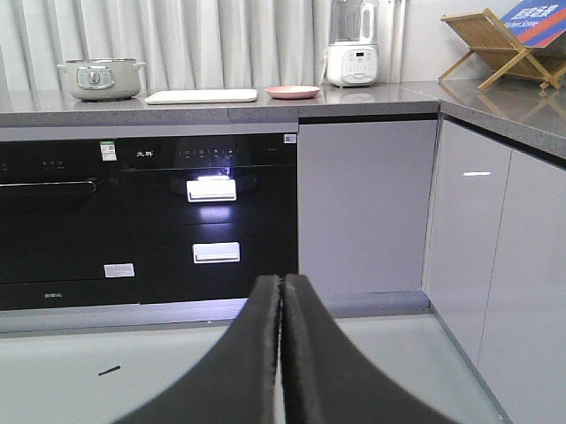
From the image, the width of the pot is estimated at 13cm.
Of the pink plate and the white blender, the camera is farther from the white blender.
